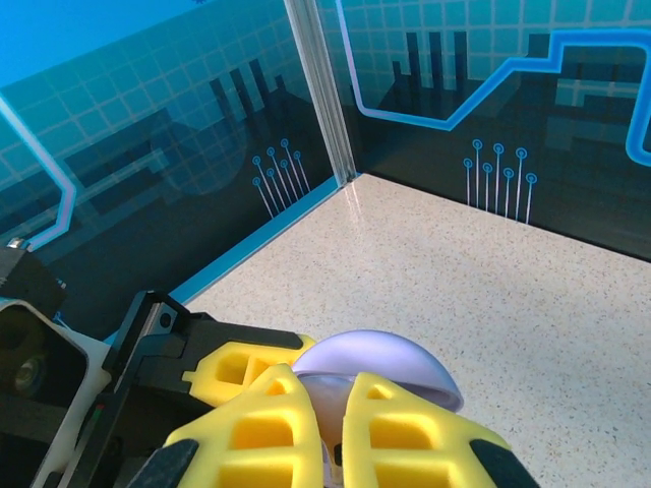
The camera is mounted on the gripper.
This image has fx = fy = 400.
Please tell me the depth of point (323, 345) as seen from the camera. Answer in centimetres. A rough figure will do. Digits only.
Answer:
11
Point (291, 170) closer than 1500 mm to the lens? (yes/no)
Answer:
Yes
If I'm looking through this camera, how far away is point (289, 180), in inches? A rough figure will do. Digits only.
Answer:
34
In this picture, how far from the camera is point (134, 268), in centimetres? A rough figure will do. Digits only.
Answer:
72
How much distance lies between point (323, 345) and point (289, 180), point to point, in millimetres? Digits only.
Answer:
791
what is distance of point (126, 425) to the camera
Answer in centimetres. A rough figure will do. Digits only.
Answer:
12
